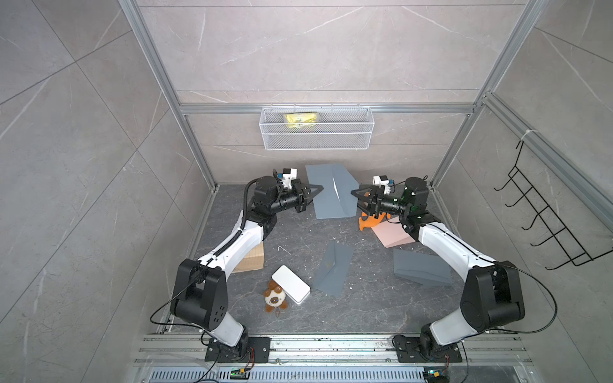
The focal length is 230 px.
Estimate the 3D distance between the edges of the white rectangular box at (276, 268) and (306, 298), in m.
0.155
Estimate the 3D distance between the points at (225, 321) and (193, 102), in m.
0.830
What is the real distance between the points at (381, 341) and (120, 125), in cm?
104.7
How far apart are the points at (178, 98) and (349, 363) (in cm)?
113.6
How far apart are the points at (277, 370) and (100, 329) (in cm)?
50.0
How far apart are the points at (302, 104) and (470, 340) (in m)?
1.042
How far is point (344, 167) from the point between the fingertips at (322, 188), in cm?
11.8
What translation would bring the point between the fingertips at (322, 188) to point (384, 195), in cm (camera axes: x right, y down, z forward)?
19.2, 2.4, -3.1
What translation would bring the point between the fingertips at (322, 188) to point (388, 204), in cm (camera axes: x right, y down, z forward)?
19.9, 5.1, -4.7
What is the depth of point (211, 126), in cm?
102.2
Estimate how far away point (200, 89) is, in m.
0.894
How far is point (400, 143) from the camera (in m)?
1.081
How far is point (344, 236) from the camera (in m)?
1.027
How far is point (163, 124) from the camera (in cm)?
86.1
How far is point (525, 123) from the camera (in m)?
0.738
